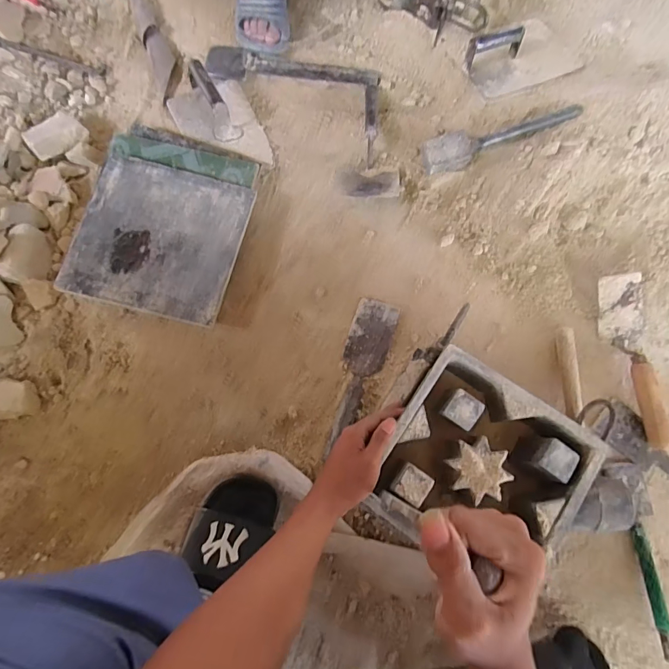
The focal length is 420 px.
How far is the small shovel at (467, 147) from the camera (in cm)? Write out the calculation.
Edges: (421, 149), (581, 114)
Real size ≈ 28.6 cm
Apparent size = √((581 − 421)² + (149 − 114)²) = 164 px
Distance = focal length × real size / apparent size = 420 × 28.6 / 164 = 73.2 cm
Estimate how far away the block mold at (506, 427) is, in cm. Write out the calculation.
Edges: (406, 400), (581, 510)
Real size ≈ 26.8 cm
Apparent size = √((581 − 406)² + (510 − 400)²) = 207 px
Distance = focal length × real size / apparent size = 420 × 26.8 / 207 = 54.4 cm
